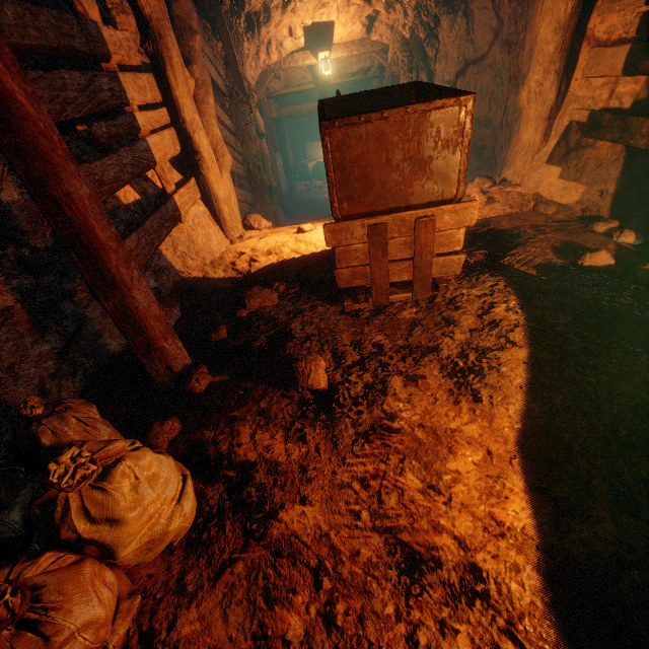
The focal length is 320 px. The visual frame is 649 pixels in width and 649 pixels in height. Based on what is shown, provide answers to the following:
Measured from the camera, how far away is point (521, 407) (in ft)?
6.52

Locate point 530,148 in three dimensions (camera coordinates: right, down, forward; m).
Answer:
(2.58, -2.20, 4.05)

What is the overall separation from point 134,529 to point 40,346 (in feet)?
6.36

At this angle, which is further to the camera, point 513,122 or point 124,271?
point 513,122

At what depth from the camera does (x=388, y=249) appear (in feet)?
8.76

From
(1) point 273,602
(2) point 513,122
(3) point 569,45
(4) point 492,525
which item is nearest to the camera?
(1) point 273,602

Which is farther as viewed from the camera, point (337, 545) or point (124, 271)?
point (124, 271)

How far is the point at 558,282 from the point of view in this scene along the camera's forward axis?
274 cm

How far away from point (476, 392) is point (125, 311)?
2.38 metres

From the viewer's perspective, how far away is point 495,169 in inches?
257

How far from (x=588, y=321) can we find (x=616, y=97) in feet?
8.75

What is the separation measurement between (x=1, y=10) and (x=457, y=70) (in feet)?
25.0

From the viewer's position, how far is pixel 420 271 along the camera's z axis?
2771mm

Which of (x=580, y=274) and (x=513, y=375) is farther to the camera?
(x=580, y=274)

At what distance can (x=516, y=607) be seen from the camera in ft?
4.47

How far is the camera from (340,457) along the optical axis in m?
1.92

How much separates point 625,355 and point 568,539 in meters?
1.25

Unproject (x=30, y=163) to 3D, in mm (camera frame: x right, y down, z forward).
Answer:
(-1462, -801, 1616)

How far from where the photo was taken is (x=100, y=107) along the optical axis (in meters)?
2.41

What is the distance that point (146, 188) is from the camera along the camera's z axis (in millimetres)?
3479

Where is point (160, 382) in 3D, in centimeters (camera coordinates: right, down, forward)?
(-128, 45, 253)

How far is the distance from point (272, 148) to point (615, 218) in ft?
34.5

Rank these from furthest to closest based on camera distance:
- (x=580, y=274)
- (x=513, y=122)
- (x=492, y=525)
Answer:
1. (x=513, y=122)
2. (x=580, y=274)
3. (x=492, y=525)
